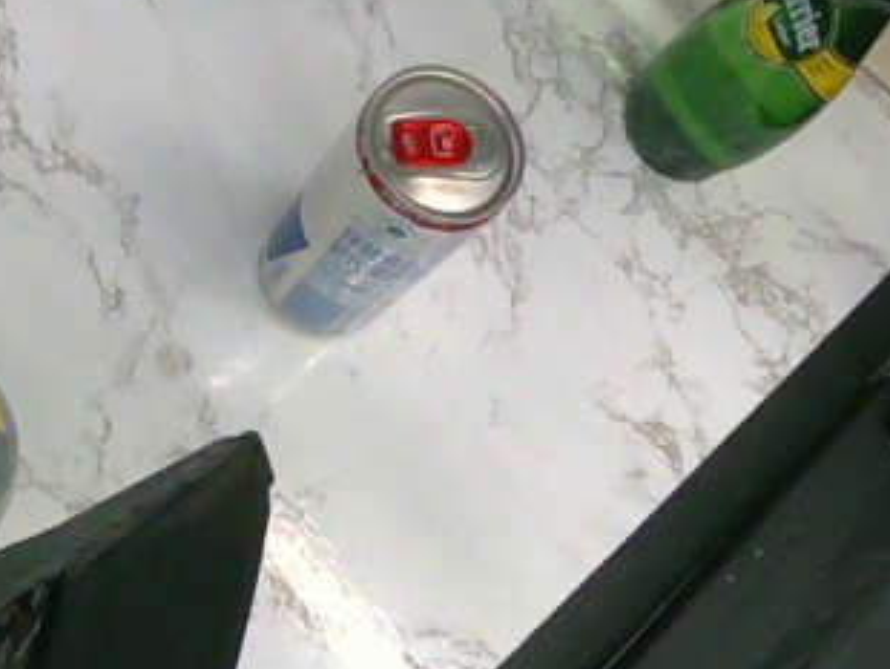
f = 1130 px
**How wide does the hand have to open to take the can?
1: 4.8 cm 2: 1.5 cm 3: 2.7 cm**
1

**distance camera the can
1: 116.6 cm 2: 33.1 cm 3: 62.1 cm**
2

